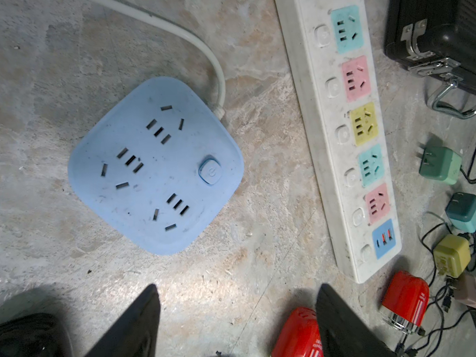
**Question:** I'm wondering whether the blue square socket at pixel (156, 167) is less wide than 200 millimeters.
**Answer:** Yes

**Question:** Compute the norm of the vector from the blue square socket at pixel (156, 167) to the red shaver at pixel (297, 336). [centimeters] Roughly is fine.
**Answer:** Best guess: 21 centimeters.

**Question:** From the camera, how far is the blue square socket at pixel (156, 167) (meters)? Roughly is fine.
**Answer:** It's roughly 0.15 meters from the lens.

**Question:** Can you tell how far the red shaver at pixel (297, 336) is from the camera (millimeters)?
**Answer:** That's 230 millimeters.

